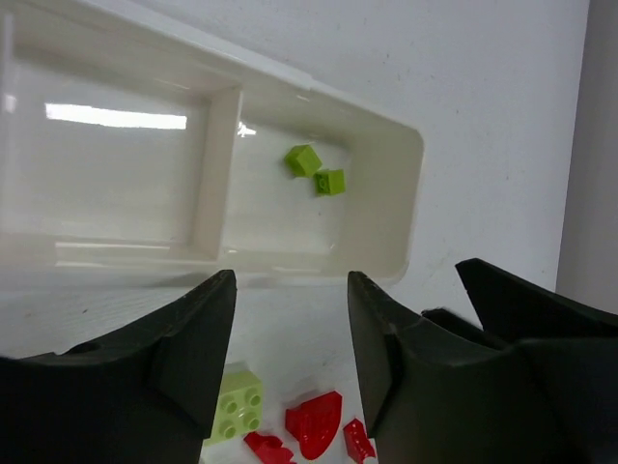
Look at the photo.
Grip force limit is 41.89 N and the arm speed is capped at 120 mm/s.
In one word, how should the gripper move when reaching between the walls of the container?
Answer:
Carefully
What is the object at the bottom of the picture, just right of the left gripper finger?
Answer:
a green toy brick with studs
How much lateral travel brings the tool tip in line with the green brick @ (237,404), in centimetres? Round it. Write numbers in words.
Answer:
left four centimetres
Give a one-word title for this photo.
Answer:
Sorting
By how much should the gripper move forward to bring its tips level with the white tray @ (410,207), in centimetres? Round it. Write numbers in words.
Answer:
eight centimetres
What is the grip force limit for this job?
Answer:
41.89 N
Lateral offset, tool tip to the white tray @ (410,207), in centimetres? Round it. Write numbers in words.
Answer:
right seven centimetres
